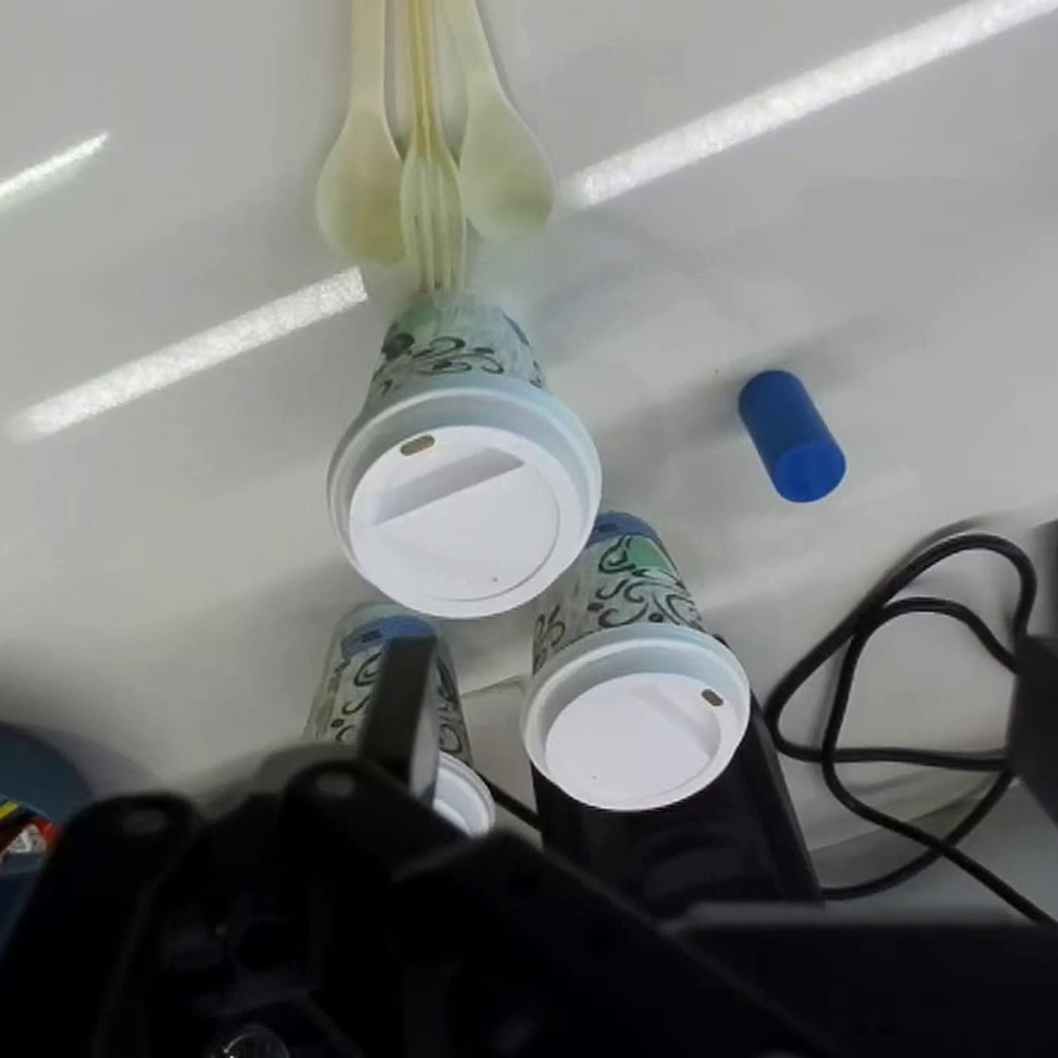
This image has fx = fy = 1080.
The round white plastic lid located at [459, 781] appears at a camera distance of 44 cm.
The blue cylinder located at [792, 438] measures 3 cm across.
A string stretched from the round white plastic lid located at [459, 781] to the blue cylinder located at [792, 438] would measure 19 cm.
